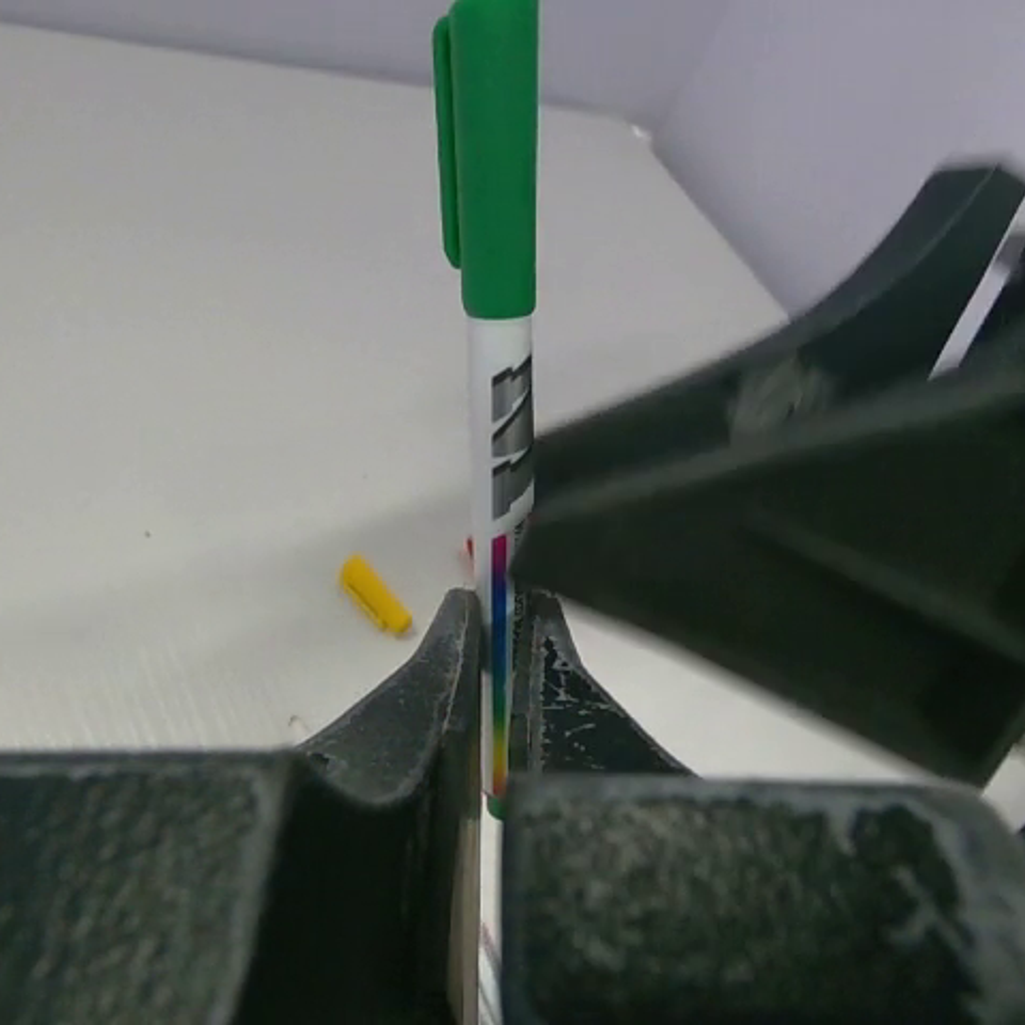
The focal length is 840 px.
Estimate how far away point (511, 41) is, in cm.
10.6
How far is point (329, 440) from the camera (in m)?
0.430
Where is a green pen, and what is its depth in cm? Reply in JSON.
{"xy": [500, 460], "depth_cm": 12.9}
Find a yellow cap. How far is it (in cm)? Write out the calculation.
Pixel: (374, 596)
Edge pixels: (345, 562), (406, 636)
Span in the image = √((406 − 345)² + (636 − 562)²) = 96 px
True span ≈ 4.4 cm
Distance from the camera = focal length × true span / span in the image = 840 × 4.4 / 96 = 38.5 cm
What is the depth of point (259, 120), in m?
0.570
